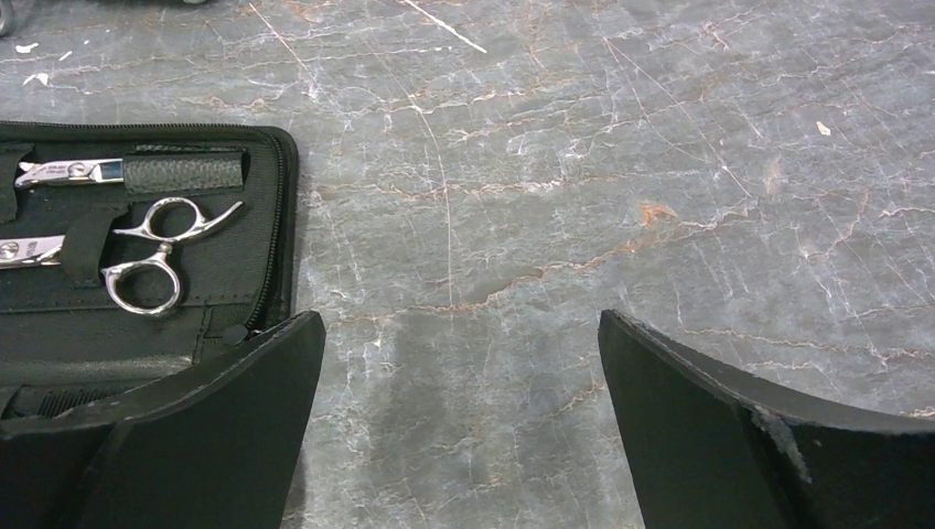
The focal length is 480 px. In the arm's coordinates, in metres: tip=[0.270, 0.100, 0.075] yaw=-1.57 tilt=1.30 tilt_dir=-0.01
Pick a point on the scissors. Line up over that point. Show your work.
Scissors: pixel (24, 252)
Where the gripper would land: (455, 365)
Error right in the image ~ -0.187 m
Error up in the image ~ 0.042 m
Image right, in the arm's axes = (cos(yaw), sin(yaw)) = (cos(-1.57), sin(-1.57)) = (0.001, -1.000)
Image up, in the arm's axes = (-sin(yaw), cos(yaw)) = (1.000, 0.001)
Move = error right * image right + error up * image up = -0.187 * (0.001, -1.000) + 0.042 * (1.000, 0.001) = (0.042, 0.187) m
Goal = tip + move = (0.270, 0.100) + (0.042, 0.187) = (0.312, 0.287) m
Length of the move = sqrt(0.042**2 + 0.187**2) = 0.192 m
Already lined up (within 0.02 m)? 0.192 >= 0.02, so no
